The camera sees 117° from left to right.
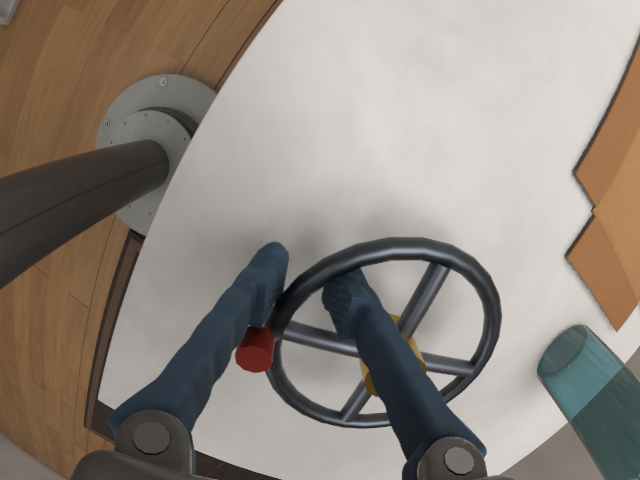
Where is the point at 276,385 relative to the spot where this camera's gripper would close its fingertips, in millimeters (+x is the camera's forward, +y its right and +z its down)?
(1, -19, 70)

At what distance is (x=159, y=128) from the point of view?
74.5 centimetres

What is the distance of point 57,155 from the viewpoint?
870mm

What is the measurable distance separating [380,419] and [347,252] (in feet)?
0.450

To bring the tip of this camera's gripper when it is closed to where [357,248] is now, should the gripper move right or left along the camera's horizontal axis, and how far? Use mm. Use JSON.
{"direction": "right", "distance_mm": 26}

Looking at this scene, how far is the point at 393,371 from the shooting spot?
103mm

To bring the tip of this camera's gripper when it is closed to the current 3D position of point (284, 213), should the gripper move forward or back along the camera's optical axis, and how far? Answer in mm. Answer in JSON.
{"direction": "forward", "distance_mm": 31}

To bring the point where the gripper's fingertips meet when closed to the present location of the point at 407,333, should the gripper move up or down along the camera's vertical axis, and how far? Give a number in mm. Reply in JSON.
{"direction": "down", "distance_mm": 33}

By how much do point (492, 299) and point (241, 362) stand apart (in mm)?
139

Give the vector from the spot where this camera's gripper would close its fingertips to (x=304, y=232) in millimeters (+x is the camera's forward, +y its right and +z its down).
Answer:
(37, -2, -24)

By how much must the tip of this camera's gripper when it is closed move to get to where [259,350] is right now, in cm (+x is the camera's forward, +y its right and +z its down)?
(-4.1, -1.9, 3.1)

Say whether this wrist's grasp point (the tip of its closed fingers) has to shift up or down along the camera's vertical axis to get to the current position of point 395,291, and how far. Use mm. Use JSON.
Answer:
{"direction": "down", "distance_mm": 20}

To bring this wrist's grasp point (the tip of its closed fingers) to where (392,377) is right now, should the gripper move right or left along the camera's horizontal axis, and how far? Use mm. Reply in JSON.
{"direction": "right", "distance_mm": 34}

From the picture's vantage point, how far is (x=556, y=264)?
232 mm

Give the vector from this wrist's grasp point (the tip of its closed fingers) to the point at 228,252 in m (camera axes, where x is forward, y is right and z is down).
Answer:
(0.040, -0.057, -0.010)

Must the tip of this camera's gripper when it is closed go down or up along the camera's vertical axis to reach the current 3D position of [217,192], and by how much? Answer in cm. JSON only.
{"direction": "up", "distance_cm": 5.1}

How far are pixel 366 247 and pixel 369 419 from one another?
0.449 ft

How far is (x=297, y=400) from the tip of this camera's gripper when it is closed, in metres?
0.085

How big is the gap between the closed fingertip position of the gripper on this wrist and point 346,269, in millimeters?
35

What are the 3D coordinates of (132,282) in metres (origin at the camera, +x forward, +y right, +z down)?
(0.223, -0.153, 0.035)
